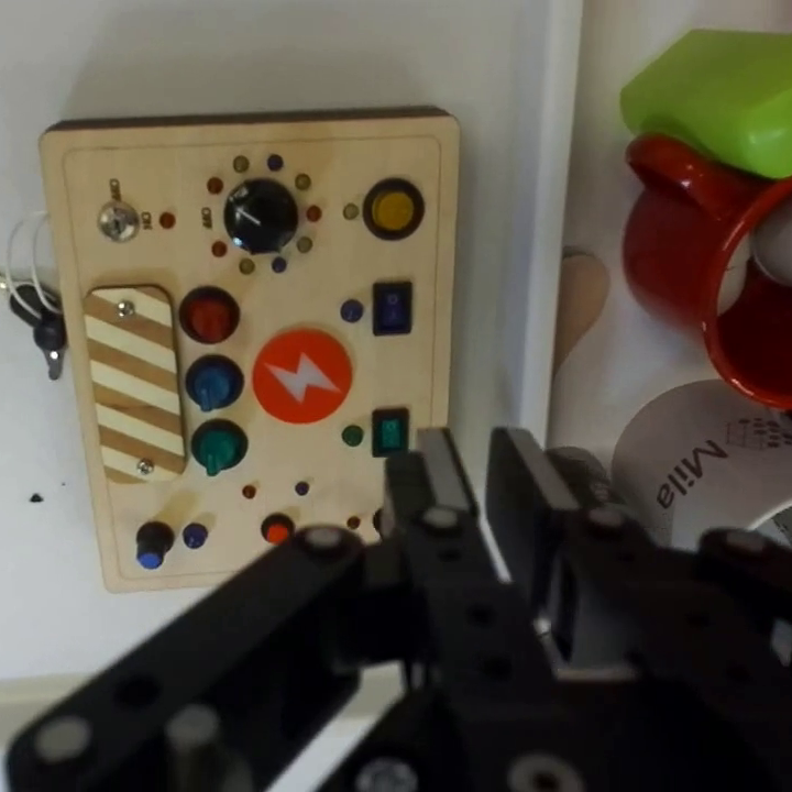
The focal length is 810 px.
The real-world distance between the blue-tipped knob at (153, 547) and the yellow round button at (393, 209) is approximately 16.5cm.
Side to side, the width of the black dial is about 2.7cm.
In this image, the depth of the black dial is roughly 28.5cm.
